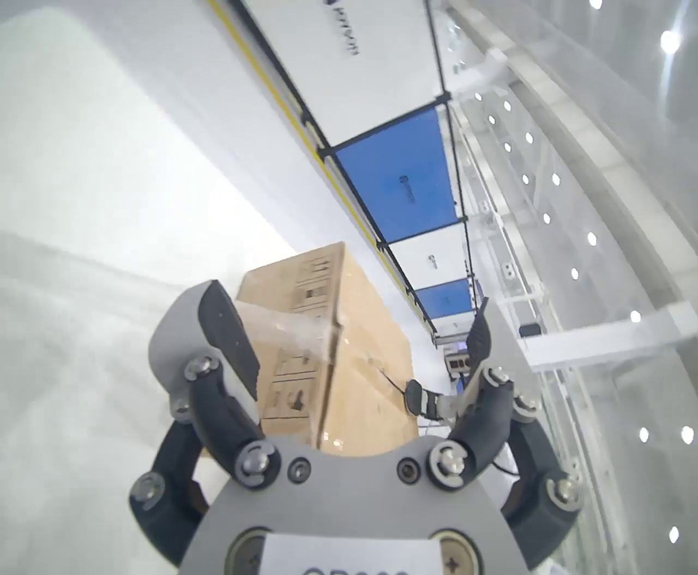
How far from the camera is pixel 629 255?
153.30 inches

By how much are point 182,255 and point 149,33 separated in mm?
1487

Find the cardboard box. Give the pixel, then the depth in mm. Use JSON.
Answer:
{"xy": [371, 381], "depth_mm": 304}

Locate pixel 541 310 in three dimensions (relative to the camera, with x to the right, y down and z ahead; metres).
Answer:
(4.007, 0.469, 5.423)

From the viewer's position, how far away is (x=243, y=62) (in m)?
1.652

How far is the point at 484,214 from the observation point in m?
5.643

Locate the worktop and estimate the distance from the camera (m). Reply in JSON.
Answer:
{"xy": [82, 327], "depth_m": 0.205}

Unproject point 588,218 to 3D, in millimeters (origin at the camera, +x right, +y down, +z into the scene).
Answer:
(4300, -1289, 4538)

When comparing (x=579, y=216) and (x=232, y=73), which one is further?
(x=579, y=216)

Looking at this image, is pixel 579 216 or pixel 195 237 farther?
pixel 579 216

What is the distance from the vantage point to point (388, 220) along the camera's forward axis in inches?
117.25

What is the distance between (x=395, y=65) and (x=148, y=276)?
2.324 meters

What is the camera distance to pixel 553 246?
17.630 ft

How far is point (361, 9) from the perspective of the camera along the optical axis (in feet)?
5.118

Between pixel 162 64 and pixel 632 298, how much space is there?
20.320 ft

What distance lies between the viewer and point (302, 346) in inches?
9.81

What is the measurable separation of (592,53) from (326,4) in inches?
187.74

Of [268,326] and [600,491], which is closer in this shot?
[268,326]

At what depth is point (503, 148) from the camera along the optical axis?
586.5 centimetres
